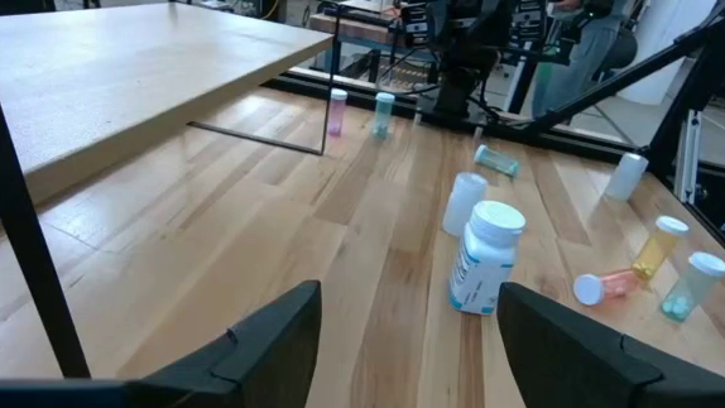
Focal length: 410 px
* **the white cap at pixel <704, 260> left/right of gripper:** right
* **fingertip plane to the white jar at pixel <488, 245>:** 183 mm
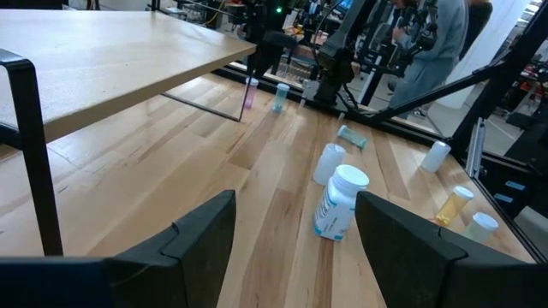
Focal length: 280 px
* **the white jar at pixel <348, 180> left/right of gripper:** right
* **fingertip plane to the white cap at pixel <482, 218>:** 211 mm
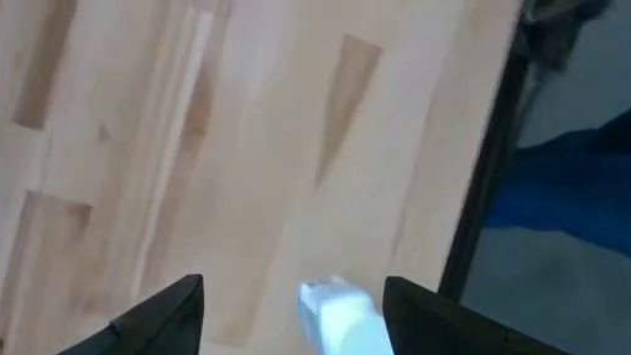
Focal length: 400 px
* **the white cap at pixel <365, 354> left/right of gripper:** right
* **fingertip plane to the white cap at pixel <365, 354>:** 94 mm
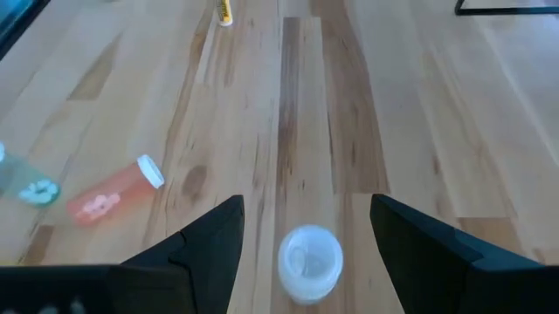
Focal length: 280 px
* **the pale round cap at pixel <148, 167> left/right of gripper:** left
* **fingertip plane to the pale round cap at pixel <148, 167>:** 96 mm
